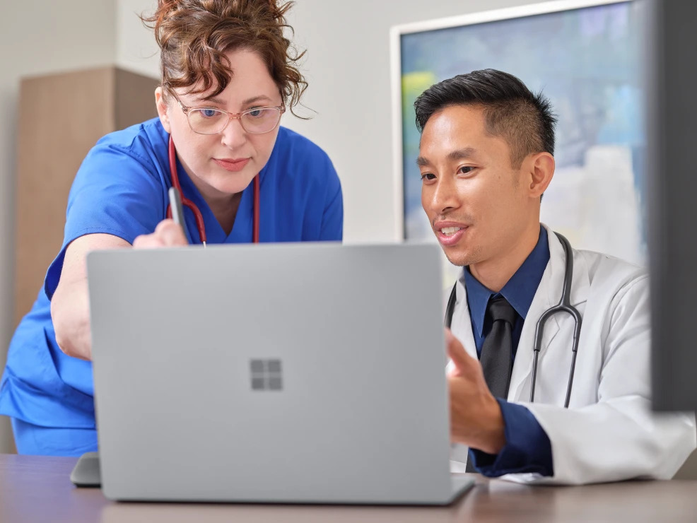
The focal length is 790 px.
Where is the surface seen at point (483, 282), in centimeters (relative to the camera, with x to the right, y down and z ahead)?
(28, 4, 161)

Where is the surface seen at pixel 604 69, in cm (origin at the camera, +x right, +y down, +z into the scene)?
(80, -60, 246)

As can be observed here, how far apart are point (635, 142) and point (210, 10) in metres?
1.57

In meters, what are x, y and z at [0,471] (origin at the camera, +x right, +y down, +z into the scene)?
(-0.47, 0.28, 1.05)

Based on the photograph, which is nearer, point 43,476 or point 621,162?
point 43,476

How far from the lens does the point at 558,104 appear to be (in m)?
2.50

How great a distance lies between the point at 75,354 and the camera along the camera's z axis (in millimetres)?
995

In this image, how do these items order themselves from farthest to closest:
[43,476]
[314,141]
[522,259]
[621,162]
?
[314,141] → [621,162] → [522,259] → [43,476]

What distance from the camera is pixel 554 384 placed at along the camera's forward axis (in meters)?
1.39

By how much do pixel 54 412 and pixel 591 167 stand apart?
1.74m

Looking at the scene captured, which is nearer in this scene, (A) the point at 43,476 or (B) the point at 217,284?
(B) the point at 217,284

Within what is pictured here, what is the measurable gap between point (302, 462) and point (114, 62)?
290 cm

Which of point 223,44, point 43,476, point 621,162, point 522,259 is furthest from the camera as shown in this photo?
point 621,162

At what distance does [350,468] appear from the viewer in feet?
2.49

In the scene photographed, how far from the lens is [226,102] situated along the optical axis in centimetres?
129

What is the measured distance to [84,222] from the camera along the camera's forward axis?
3.86ft

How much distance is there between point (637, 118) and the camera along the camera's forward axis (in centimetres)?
243

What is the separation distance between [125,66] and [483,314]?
2.29m

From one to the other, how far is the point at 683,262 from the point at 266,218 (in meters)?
1.07

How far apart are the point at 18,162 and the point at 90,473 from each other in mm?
2186

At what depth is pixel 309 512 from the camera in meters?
0.76

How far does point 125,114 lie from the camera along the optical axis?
2799mm
